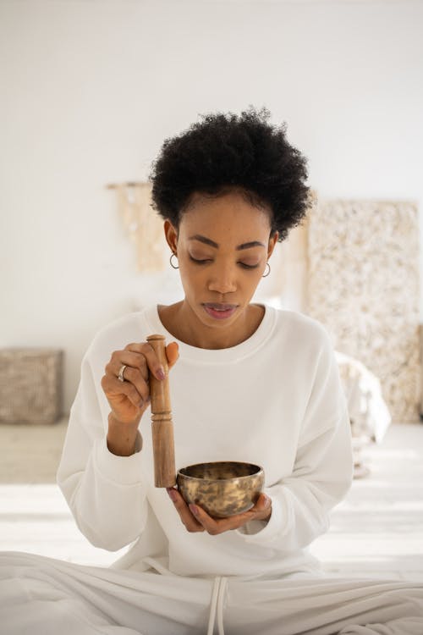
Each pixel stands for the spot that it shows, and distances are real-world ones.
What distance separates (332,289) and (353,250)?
15.1 inches

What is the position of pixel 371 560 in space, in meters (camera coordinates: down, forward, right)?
(0.95, 2.52, 0.63)

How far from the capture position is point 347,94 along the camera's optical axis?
5.48 metres

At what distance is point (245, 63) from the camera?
17.9 ft

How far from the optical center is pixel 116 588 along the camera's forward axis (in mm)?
1153

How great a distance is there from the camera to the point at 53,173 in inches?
214

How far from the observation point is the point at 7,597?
3.30ft

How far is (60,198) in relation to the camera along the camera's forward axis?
17.9 feet

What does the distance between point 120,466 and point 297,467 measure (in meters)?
0.45

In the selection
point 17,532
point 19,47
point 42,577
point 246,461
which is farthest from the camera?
point 19,47

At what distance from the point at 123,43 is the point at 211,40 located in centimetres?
74

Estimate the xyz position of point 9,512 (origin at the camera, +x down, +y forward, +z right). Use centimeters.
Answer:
(91, 298, -94)

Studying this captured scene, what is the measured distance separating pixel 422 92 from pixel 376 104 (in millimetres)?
400

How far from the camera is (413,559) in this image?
2.51 metres

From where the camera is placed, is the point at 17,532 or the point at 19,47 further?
the point at 19,47

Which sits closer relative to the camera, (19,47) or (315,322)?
(315,322)

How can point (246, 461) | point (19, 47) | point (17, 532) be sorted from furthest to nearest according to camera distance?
point (19, 47) > point (17, 532) > point (246, 461)

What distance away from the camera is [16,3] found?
5332 mm

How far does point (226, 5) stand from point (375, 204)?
2107 mm

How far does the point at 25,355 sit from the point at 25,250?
3.07ft

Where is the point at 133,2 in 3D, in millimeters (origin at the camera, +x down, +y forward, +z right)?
(-2634, 5367, -656)

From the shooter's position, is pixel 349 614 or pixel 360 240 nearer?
pixel 349 614

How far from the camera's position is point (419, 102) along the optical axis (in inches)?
216
